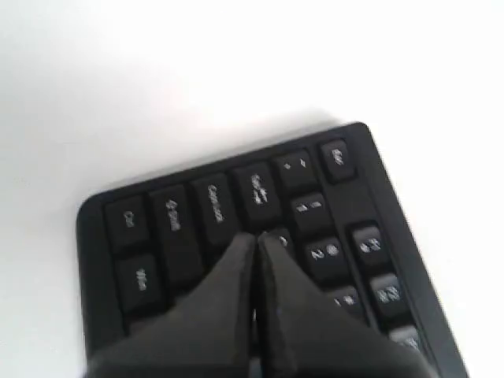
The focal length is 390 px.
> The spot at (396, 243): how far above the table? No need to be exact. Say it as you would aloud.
eighteen millimetres
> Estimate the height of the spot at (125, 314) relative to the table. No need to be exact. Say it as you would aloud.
fifteen millimetres
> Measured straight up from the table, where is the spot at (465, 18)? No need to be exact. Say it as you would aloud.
zero millimetres
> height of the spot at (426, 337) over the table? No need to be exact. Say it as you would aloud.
nineteen millimetres
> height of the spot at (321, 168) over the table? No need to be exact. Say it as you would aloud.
seventeen millimetres
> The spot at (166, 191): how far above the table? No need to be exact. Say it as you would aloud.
sixteen millimetres
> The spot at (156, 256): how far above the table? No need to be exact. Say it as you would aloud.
sixteen millimetres
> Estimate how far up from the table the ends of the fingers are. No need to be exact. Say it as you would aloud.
fifty-eight millimetres
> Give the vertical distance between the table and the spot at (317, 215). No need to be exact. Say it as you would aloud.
nineteen millimetres
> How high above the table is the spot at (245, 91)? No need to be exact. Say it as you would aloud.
zero millimetres
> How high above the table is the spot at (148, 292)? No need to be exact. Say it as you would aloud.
seventeen millimetres
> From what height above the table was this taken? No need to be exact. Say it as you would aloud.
one hundred eighty-three millimetres
